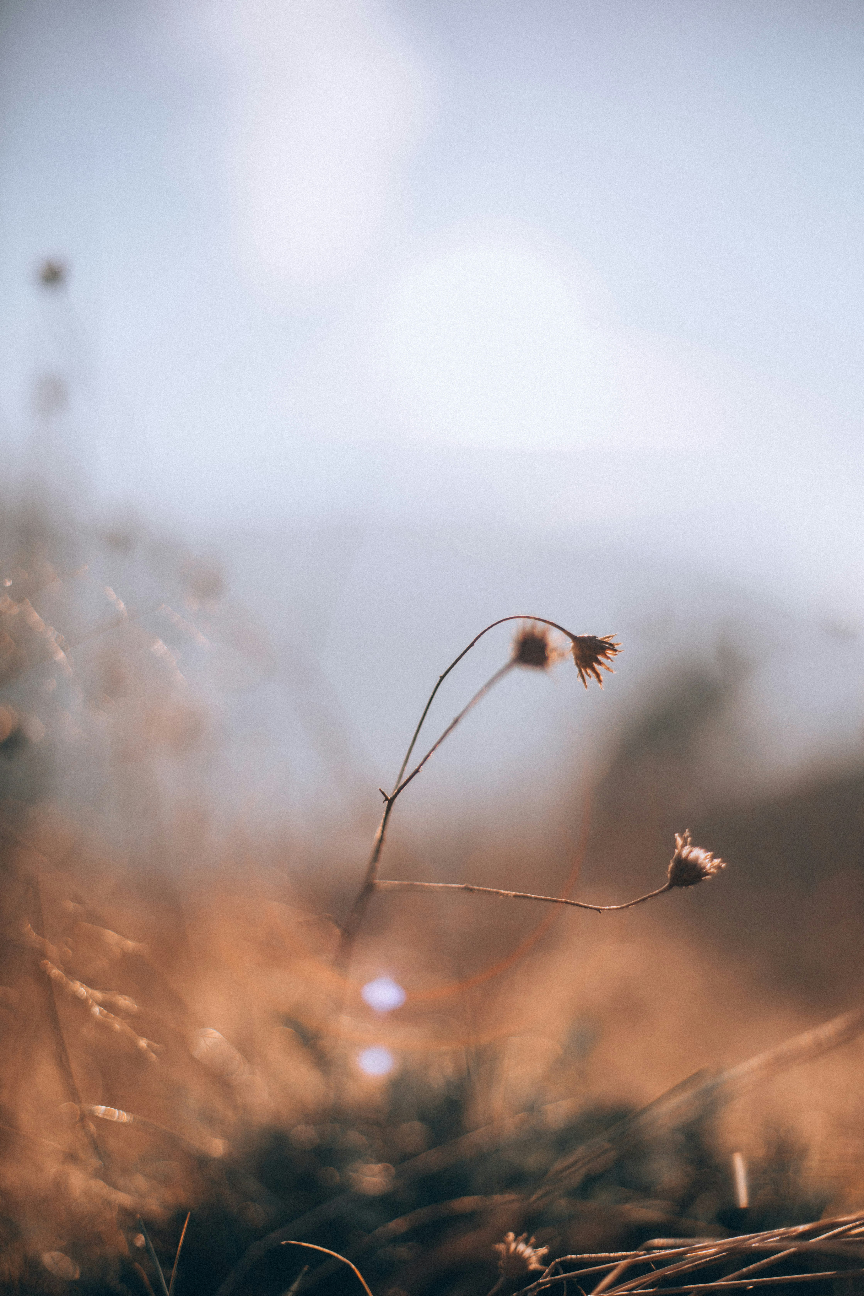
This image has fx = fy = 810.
Compute the depth of the small branch fork near <415, 771> in camera coordinates. In meters, please. Just the number.
=> 0.201
